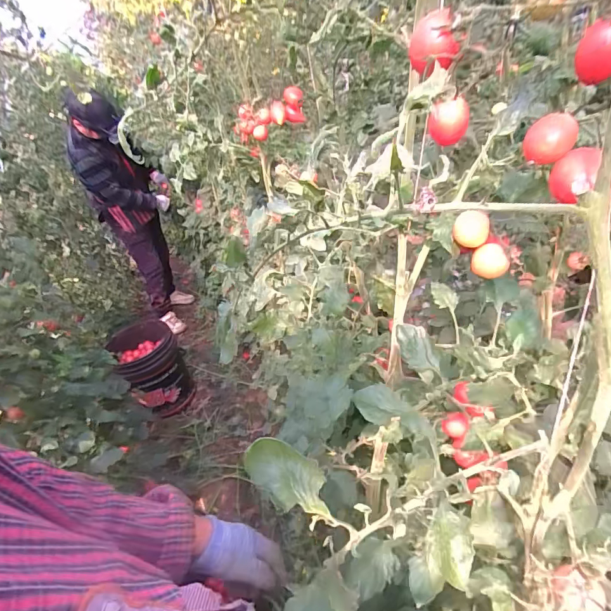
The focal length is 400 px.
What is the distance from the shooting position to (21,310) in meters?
0.905

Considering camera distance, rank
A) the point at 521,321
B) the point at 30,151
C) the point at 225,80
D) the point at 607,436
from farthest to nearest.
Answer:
the point at 30,151 > the point at 225,80 > the point at 607,436 > the point at 521,321

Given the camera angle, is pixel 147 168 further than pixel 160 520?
Yes

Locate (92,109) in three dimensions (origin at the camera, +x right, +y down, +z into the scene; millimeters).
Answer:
(-928, -851, 1726)

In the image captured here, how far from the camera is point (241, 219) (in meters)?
1.227

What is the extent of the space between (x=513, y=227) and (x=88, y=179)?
83.68 inches

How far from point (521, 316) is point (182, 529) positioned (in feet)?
1.415

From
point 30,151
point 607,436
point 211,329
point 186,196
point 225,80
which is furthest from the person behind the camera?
point 211,329

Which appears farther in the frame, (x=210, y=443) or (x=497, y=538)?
(x=210, y=443)

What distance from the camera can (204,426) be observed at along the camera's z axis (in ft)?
5.796

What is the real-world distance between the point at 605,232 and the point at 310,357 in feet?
1.866

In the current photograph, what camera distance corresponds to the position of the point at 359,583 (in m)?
0.413

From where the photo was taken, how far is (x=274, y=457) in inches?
10.02

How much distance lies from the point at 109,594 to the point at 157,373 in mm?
1587

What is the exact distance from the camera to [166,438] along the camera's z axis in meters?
1.741

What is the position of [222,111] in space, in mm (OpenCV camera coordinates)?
(-251, -584, 1192)

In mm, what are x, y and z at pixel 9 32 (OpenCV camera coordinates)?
(-941, -866, 1259)

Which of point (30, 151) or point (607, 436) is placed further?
point (30, 151)

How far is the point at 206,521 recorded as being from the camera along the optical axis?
49.1cm

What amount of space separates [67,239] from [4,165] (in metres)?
0.371

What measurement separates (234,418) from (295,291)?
1256mm

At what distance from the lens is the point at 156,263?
97.39 inches

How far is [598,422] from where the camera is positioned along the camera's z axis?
25.2 cm
